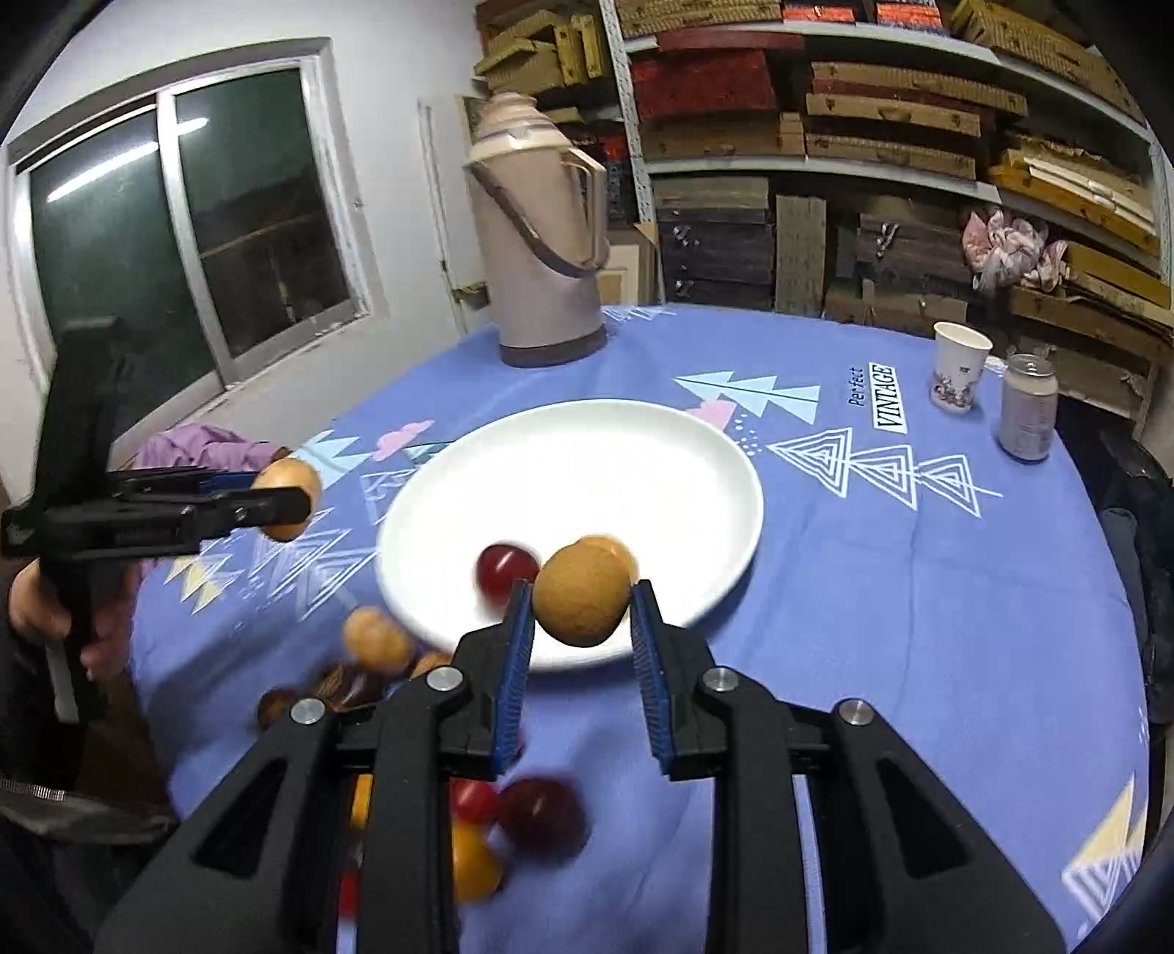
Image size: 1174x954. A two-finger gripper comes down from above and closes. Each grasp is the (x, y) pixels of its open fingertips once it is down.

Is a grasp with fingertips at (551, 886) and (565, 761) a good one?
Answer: Yes

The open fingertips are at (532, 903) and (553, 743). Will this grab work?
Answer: Yes

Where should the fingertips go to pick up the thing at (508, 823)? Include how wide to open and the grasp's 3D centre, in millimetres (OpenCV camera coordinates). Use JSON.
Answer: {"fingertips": [[528, 762], [577, 883]], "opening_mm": 64, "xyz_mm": [-12, 145, 154]}

